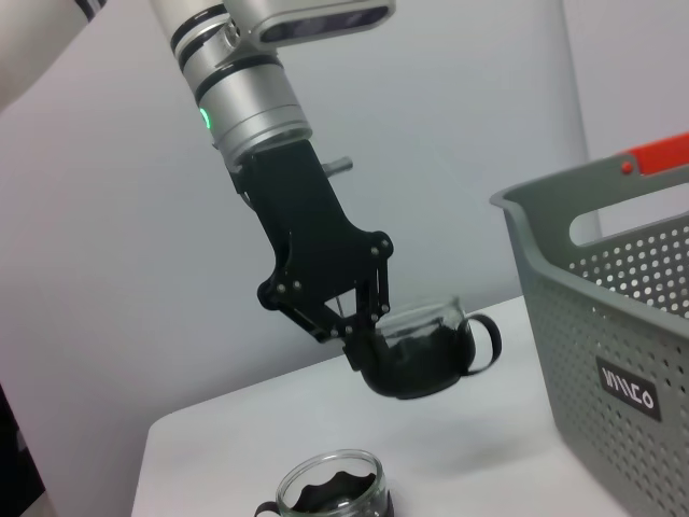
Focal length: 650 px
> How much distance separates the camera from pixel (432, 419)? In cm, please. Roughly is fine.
58 cm
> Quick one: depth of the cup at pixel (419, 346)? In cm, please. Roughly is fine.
39 cm
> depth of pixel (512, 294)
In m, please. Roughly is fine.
0.86 m
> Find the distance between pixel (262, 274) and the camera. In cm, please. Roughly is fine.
80 cm
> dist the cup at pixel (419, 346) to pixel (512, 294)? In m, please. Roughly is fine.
0.51 m
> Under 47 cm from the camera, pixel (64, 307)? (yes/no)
No
